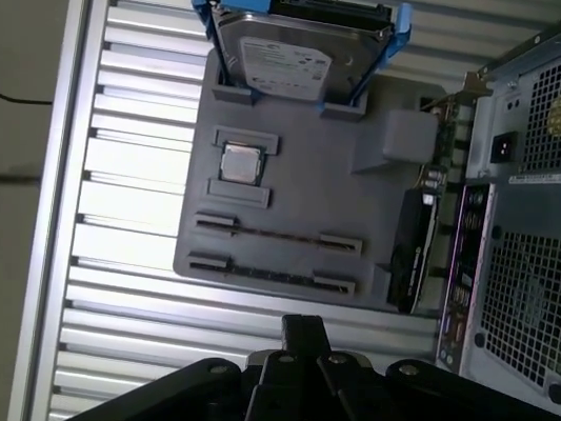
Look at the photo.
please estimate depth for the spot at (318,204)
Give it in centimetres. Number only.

37.3

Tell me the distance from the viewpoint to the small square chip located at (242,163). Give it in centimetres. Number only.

36.2

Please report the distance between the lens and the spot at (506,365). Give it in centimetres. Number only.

28.1

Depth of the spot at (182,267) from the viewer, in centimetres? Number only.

37.2

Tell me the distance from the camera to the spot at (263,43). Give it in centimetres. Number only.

25.2

